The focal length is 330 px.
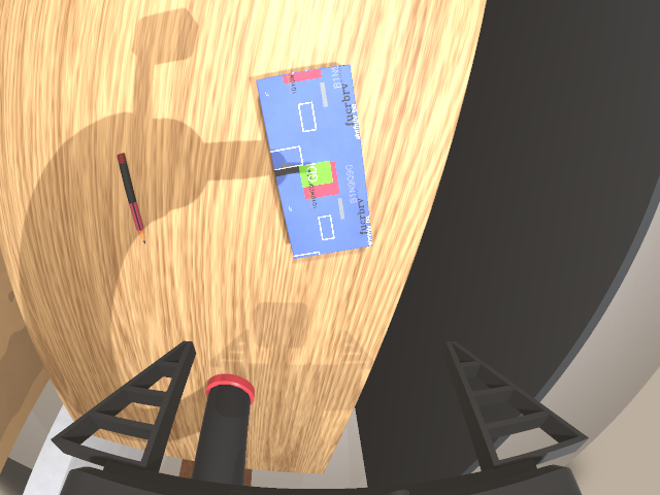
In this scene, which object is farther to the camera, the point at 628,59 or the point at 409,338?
the point at 409,338

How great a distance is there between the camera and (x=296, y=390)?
0.571 m

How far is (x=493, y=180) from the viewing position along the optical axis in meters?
0.478

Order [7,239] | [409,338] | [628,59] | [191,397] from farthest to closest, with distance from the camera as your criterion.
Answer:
[409,338] > [191,397] > [7,239] > [628,59]

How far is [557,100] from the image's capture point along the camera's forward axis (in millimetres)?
333

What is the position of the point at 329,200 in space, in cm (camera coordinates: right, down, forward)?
(-0.1, -5.0, 35.5)

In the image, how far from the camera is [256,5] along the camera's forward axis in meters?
0.291

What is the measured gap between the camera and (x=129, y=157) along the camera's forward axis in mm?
356

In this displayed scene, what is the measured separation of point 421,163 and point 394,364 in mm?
537

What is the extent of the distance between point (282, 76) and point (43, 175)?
372mm

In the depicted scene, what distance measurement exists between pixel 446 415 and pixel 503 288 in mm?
245

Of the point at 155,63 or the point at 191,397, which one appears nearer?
the point at 155,63

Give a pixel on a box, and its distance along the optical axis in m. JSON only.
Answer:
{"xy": [318, 159], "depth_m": 0.333}

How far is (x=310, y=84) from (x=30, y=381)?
1.089 meters

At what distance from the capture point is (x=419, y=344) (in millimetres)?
656

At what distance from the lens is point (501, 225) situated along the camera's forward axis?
0.447 m

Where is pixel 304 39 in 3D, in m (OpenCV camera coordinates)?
(-0.027, -0.225, 0.314)

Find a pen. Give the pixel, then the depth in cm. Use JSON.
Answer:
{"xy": [131, 195], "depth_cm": 36.9}

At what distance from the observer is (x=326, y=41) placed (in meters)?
0.317
